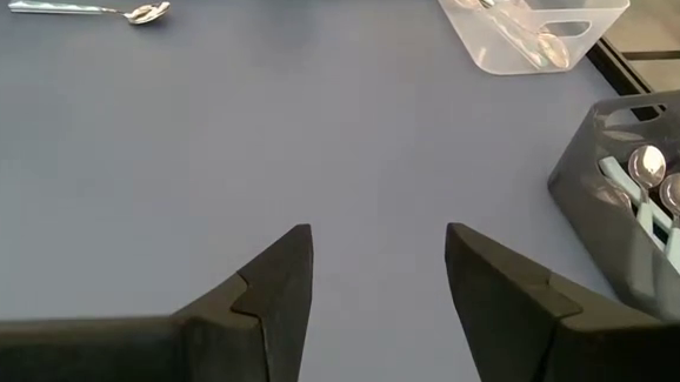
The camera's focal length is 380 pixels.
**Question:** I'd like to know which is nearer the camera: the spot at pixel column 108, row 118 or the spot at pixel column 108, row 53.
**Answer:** the spot at pixel column 108, row 118

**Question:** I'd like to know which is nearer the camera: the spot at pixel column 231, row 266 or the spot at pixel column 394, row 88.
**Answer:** the spot at pixel column 231, row 266

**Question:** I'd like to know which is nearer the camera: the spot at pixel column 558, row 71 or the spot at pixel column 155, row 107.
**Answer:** the spot at pixel column 155, row 107

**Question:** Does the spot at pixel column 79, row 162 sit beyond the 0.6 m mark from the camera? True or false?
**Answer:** false

